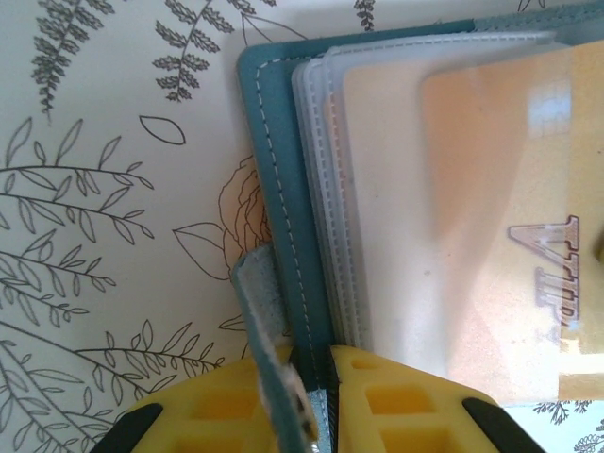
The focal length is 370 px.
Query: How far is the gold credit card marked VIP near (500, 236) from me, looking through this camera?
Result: Looks like 8.4 cm.
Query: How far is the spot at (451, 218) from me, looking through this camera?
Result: Looks like 8.2 cm.
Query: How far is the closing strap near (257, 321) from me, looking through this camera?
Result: Looks like 8.0 cm.
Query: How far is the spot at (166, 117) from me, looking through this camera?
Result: Looks like 7.3 cm.
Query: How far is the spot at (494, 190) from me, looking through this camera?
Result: Looks like 8.1 cm.
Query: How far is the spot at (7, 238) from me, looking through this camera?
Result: Looks like 6.9 cm.
